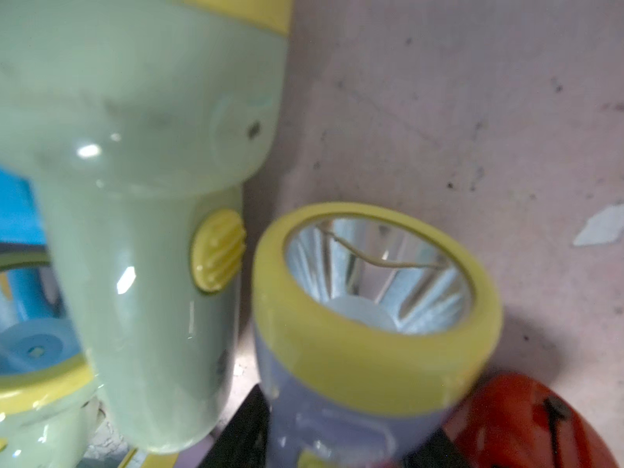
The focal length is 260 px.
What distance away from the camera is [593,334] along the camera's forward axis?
7.4 cm

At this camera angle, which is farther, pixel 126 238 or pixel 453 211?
pixel 453 211

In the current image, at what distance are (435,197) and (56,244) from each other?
0.082m

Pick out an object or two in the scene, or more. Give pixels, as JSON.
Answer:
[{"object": "purple flashlight", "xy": [369, 365]}]

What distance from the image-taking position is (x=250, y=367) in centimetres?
11.3

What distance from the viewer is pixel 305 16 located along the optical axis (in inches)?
2.28

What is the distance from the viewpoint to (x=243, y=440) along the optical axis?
0.069 m

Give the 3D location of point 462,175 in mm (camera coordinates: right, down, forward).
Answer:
(38, -14, 65)

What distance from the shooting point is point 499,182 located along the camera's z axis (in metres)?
0.063

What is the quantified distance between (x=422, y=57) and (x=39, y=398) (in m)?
0.128

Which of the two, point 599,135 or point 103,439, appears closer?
point 599,135

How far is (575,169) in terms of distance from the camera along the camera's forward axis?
59 millimetres

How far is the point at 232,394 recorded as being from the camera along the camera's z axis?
0.403ft

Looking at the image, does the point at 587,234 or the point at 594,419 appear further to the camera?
the point at 594,419

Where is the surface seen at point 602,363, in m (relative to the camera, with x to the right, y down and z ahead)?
(0.091, 0.038, 0.077)

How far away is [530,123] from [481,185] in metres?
0.015

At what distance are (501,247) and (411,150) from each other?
36 mm

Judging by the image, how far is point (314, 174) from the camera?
0.072 m
